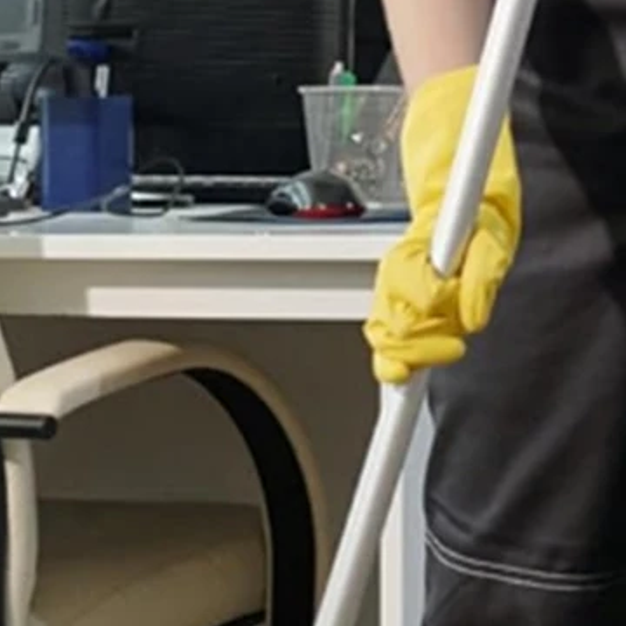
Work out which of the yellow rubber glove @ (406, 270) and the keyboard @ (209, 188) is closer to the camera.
The yellow rubber glove.
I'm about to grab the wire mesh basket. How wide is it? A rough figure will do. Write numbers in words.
Nine centimetres.
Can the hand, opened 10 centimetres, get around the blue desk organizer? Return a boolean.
True
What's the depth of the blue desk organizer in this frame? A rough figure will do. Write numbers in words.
Two hundred ninety-six centimetres.
